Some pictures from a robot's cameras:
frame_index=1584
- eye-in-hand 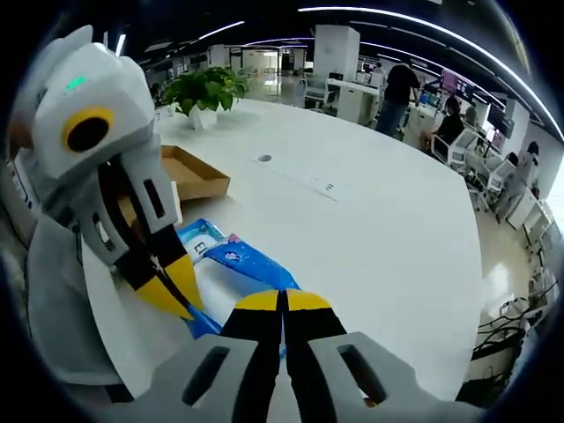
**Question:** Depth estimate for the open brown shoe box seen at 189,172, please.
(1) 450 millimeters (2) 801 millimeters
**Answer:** 1

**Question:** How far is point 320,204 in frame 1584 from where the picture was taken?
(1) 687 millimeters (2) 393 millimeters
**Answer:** 2

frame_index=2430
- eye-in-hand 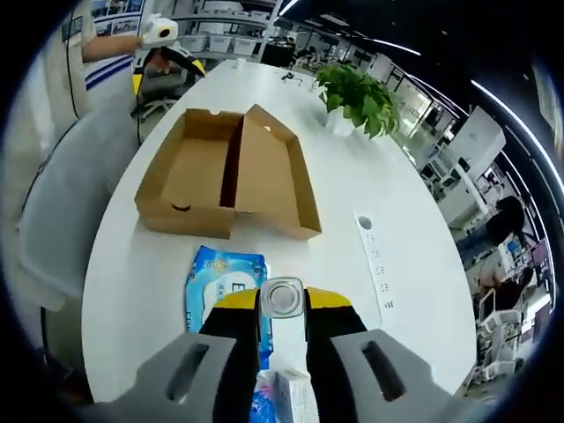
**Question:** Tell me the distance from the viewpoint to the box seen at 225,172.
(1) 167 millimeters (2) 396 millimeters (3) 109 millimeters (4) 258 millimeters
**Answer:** 2

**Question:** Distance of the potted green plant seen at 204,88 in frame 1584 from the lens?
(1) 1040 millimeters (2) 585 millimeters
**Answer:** 2

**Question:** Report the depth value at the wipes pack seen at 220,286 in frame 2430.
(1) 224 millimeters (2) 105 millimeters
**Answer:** 1

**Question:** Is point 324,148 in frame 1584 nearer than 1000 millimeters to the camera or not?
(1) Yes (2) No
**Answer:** 1

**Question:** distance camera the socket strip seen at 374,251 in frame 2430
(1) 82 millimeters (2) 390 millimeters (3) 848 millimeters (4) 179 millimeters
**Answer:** 2

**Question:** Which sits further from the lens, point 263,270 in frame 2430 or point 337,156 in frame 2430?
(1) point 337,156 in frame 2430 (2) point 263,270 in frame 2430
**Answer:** 1

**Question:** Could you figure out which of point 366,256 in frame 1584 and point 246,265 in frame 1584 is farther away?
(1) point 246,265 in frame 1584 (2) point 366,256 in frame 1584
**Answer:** 2

